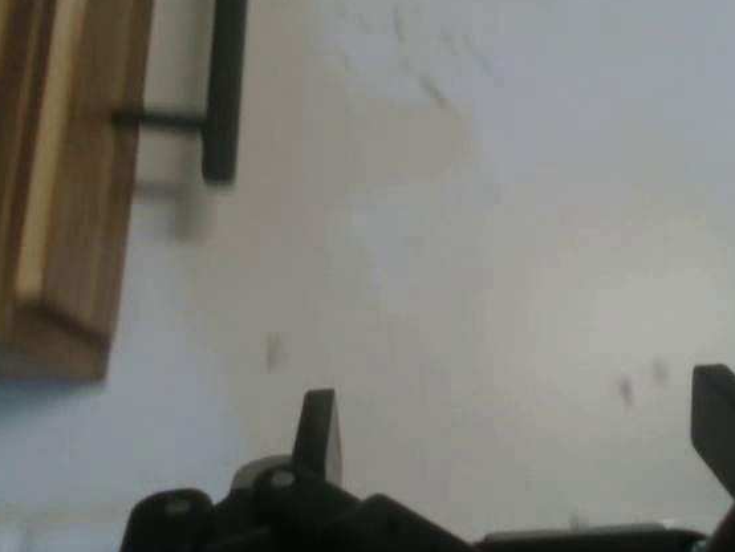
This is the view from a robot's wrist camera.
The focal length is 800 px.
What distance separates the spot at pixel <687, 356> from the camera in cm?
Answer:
About 41.2 centimetres from the camera.
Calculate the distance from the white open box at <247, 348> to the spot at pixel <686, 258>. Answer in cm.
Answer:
I don't see a white open box.
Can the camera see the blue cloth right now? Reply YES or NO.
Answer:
NO
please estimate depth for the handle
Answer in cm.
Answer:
I'd say 37.9 centimetres.
